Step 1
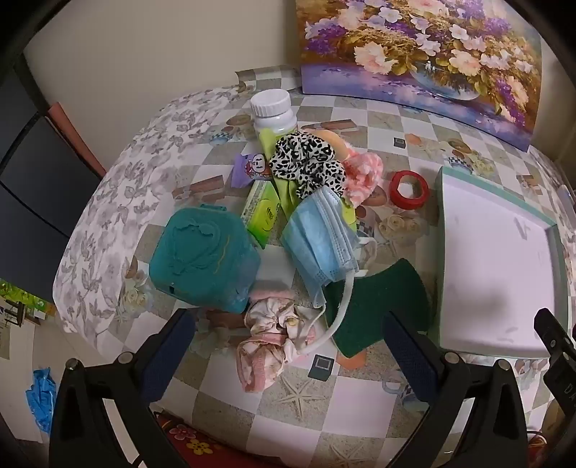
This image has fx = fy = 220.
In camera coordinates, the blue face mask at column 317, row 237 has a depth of 0.197 m.
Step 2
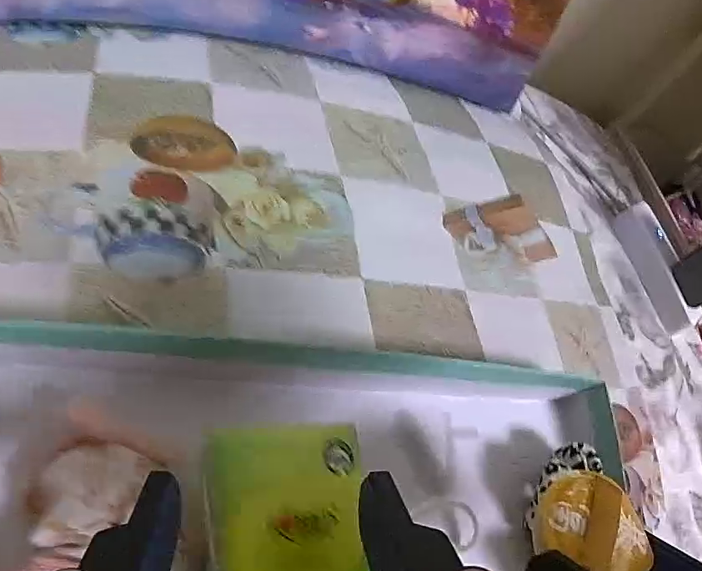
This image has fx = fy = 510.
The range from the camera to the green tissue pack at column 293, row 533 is 0.125 m.
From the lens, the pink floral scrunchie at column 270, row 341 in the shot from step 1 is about 0.184 m away.
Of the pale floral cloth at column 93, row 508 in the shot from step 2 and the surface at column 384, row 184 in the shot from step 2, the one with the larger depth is the surface at column 384, row 184 in the shot from step 2.
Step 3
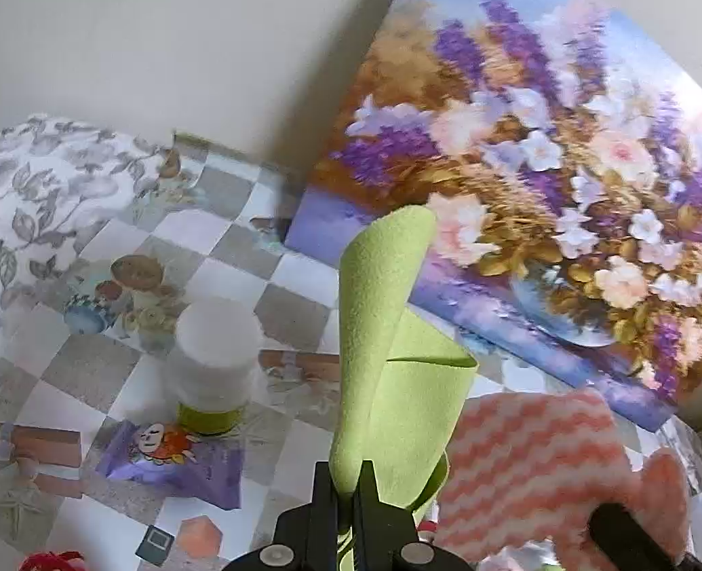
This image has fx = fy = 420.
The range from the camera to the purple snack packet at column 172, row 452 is 0.222 m.
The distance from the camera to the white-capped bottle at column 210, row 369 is 0.206 m.
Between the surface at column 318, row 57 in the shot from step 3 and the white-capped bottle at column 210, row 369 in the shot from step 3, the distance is 0.373 m.
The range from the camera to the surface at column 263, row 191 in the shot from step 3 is 0.461 m.
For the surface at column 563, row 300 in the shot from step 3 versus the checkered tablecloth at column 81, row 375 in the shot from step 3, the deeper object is the surface at column 563, row 300 in the shot from step 3.
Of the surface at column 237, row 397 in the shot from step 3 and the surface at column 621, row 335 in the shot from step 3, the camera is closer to the surface at column 237, row 397 in the shot from step 3.
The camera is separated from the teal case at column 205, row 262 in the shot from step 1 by 0.158 m.
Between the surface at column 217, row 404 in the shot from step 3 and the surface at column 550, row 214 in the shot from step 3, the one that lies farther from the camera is the surface at column 550, row 214 in the shot from step 3.
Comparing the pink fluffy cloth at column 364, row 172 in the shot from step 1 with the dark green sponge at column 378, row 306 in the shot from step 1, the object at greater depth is the pink fluffy cloth.
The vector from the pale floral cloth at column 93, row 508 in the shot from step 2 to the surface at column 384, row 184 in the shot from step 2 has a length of 0.223 m.
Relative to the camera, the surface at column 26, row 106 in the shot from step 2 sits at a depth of 0.210 m.
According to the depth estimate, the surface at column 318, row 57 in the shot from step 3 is 0.419 m from the camera.
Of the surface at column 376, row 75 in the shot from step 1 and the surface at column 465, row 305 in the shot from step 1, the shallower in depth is the surface at column 465, row 305 in the shot from step 1.
